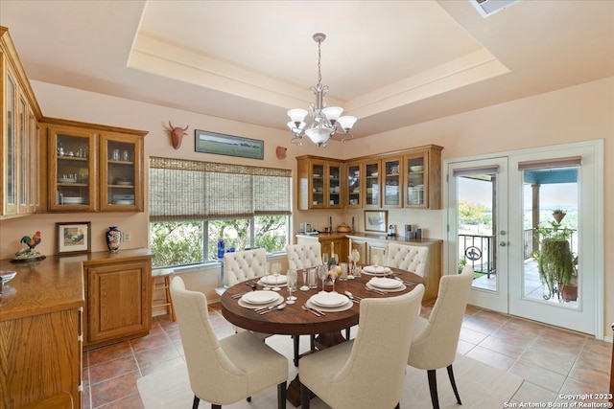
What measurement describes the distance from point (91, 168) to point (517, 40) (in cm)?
412

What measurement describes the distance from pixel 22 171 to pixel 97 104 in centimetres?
152

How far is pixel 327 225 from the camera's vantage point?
558 cm

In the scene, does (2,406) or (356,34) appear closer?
(2,406)

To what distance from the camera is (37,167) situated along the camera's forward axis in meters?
2.77

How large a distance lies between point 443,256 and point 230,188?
3354 millimetres

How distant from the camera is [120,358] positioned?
2695mm

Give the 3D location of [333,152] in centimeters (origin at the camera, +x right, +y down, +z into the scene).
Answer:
(51, -101, 563)

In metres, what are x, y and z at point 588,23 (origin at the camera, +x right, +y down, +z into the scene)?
(2.02, -1.30, 2.08)

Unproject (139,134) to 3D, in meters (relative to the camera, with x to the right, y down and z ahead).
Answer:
(-1.93, -0.81, 3.34)

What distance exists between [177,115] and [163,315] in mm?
2632

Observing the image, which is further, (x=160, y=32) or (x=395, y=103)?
(x=395, y=103)

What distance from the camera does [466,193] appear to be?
4121 millimetres

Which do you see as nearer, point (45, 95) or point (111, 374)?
point (111, 374)

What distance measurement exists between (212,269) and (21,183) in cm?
243

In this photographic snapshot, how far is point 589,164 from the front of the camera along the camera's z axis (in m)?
3.10

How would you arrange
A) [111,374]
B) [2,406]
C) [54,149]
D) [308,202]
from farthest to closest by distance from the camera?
[308,202] → [54,149] → [111,374] → [2,406]

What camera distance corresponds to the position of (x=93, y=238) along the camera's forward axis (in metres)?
3.30

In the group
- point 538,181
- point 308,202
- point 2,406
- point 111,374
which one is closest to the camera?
point 2,406

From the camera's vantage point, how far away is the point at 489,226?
3.90 metres

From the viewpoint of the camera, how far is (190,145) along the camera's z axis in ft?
13.1

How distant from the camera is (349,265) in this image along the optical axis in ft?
9.33

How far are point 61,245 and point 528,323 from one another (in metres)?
5.35
